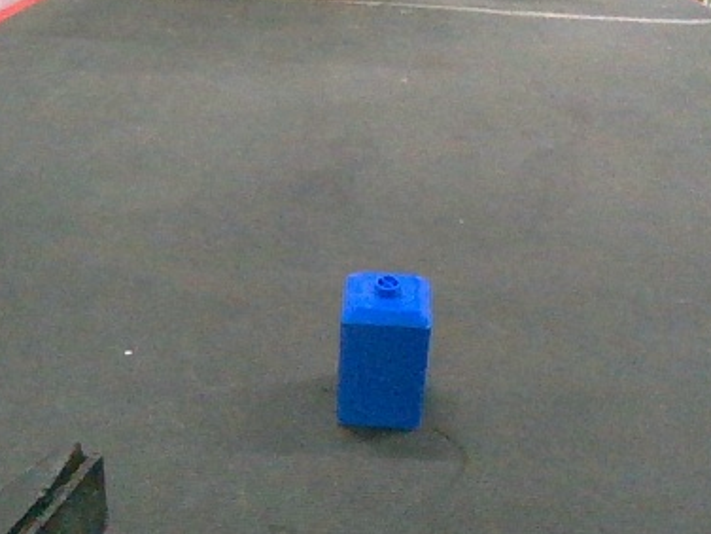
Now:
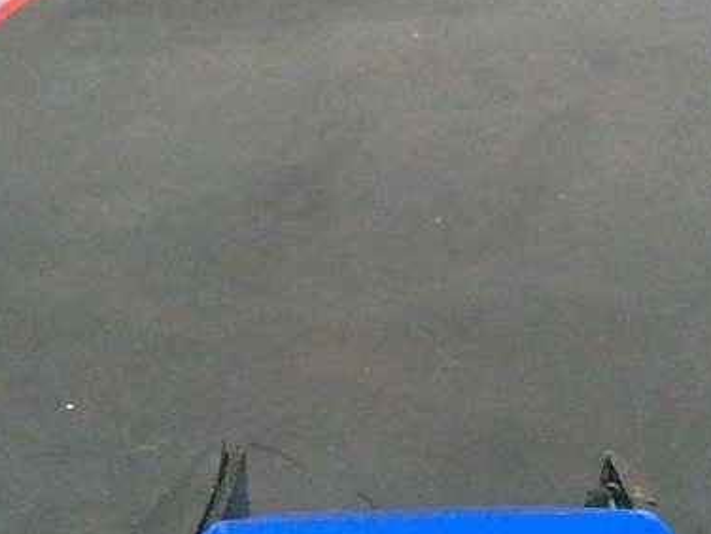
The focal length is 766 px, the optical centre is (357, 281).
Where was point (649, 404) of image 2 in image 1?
[684, 368]
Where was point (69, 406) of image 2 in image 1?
[126, 352]
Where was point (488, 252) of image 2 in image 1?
[512, 249]
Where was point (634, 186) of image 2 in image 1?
[629, 208]
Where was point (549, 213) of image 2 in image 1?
[559, 223]
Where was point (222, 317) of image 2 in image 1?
[268, 286]
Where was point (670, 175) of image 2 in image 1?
[657, 202]
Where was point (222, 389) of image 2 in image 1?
[283, 342]
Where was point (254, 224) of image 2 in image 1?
[283, 214]
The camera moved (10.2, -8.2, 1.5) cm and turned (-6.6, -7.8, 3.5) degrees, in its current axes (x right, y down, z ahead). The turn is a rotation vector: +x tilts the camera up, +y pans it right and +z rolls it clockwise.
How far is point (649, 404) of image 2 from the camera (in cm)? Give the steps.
Match in image 1: (684, 368)
Lens distortion: small
Without the rotation = (684, 368) rotated by (6.6, 7.8, -3.5) degrees = (816, 258)
Parallax in x = 816 − 649 = 167 px
Pixels from centre = 816 − 357 = 459 px
Depth = (focal length × move right − pixels from centre × move ahead) / parallax = (766 × 10.2 − 459 × 1.5) / 167 = (7813.2 − 688.5) / 167 = 7124.7 / 167 = 42.7 cm
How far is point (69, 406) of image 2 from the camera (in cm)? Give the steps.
Match in image 1: (126, 352)
Lens distortion: small
Without the rotation = (126, 352) rotated by (6.6, 7.8, -3.5) degrees = (239, 273)
Parallax in x = 239 − 69 = 170 px
Pixels from centre = 239 − 357 = -118 px
Depth = (focal length × move right − pixels from centre × move ahead) / parallax = (766 × 10.2 − (-118) × 1.5) / 170 = (7813.2 − (-177)) / 170 = 7990.2 / 170 = 47.0 cm
